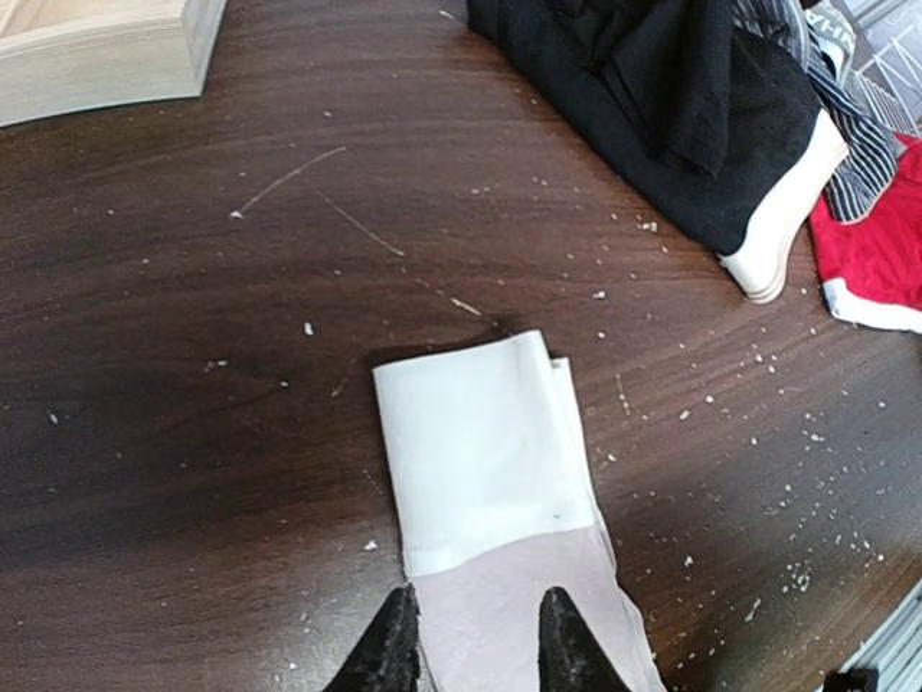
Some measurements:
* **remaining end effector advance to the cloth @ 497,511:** 0.072 meters.
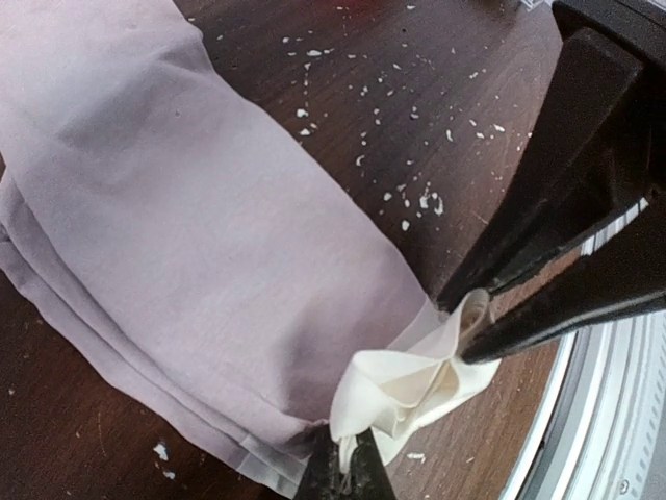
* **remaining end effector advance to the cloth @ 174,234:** 0.025 meters.
